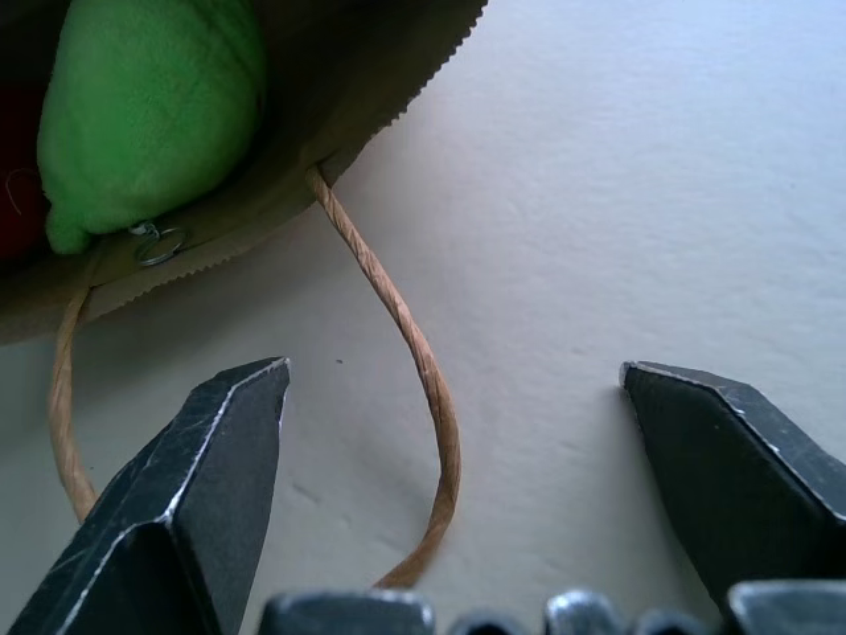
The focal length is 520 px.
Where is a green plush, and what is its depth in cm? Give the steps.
Position in the image: (151, 115)
Edges: (41, 127), (255, 127)
Span in the image = 255 - 41 = 214 px
Real span ≈ 5.5 cm
Distance from the camera = focal length * real span / span in the image = 520 * 5.5 / 214 = 13.4 cm
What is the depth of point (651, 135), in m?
0.135
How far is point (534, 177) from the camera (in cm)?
14.0
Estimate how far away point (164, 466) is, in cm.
6.3
